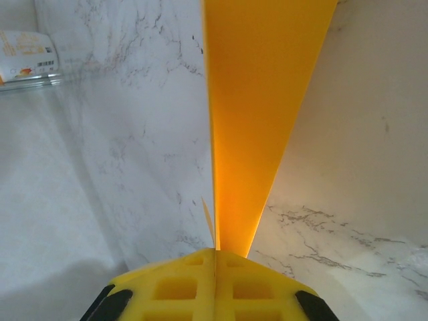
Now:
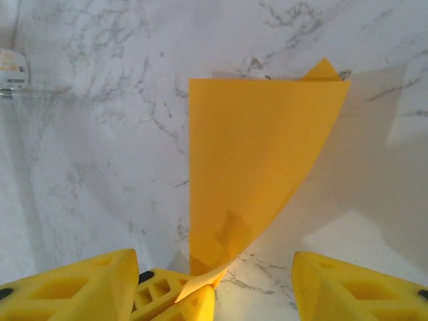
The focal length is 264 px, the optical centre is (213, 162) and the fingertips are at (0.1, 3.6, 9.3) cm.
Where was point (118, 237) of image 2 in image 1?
[168, 209]
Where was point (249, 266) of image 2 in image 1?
[340, 239]
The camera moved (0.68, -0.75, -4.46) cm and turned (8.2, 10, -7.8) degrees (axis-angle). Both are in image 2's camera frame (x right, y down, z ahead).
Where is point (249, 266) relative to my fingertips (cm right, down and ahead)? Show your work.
Same point in image 1: (340, 239)
Lens distortion: small
Without the rotation = (340, 239) rotated by (-8.2, -10, 7.8) degrees = (279, 289)
Shift in x = 279 − 249 = 30 px
Pixels from centre = 279 − 213 = 66 px
Depth = (focal length × move right − pixels from centre × move ahead) ÷ shift = (264 × 0.68 − 66 × (-4.46)) ÷ 30 = (179.52 − (-294.36)) ÷ 30 = 473.88 ÷ 30 = 15.8 cm
Right of the camera = (x − centre x) × depth ÷ focal length = (249 − 213) × 15.8 ÷ 264 = 2.2 cm
Down from the camera = (y − centre y) × depth ÷ focal length = (266 − 162) × 15.8 ÷ 264 = 6.2 cm
Offset = (right, down, depth) − fingertips = (2.2, 6.2, 15.8) − (0.1, 3.6, 9.3) = (2.1, 2.6, 6.5) cm
Is that point where the fingertips would close? no
